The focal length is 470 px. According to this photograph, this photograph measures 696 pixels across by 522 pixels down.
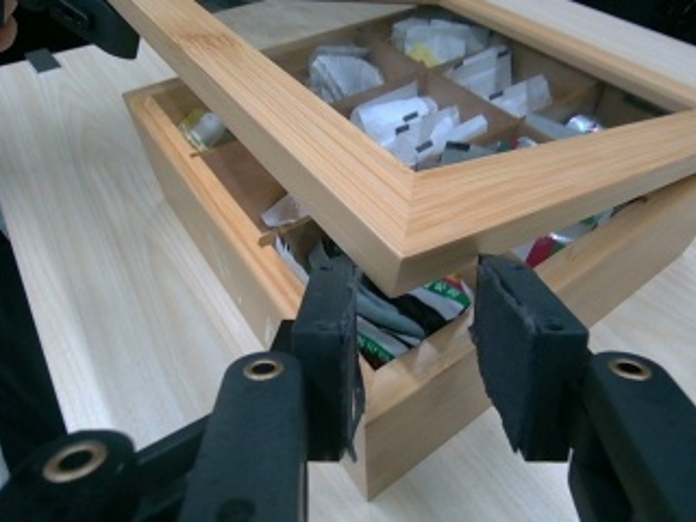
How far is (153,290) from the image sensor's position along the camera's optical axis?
0.264 metres

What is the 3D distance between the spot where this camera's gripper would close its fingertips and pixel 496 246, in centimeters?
2.5

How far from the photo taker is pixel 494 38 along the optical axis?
0.300m

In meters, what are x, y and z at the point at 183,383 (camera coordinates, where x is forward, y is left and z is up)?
(0.225, 0.076, -0.057)

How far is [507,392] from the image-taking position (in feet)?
0.262

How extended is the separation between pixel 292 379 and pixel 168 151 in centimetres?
18.7

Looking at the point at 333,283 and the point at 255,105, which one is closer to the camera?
the point at 333,283

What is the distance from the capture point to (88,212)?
0.311 m

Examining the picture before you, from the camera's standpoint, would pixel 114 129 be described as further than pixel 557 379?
Yes

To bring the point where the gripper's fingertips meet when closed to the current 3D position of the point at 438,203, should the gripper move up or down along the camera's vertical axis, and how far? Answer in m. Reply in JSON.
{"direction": "up", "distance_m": 0.020}

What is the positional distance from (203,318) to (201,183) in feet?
0.254

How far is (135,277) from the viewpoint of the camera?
0.889 feet

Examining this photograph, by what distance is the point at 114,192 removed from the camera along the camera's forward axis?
32.3 cm

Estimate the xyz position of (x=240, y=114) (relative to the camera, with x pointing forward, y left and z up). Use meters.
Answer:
(0.160, 0.036, 0.049)

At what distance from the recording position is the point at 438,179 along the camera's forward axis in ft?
0.417

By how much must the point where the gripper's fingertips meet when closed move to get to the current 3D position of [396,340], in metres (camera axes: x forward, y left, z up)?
(0.039, 0.000, -0.019)

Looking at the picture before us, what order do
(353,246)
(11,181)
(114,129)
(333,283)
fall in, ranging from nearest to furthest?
(333,283) → (353,246) → (11,181) → (114,129)

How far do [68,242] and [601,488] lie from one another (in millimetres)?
307

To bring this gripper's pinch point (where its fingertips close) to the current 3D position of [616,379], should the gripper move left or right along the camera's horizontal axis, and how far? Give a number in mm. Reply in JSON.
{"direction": "right", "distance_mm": 22}

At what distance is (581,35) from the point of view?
18.50 inches

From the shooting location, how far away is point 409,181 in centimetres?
12.3

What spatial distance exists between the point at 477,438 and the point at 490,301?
0.446 feet

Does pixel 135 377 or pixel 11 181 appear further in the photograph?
pixel 11 181

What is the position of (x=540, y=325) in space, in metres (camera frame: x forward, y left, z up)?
(0.070, -0.029, -0.010)

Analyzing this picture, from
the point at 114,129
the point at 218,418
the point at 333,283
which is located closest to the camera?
the point at 218,418

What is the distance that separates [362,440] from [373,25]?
0.270 metres

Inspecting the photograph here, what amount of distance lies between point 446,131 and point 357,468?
16.9 cm
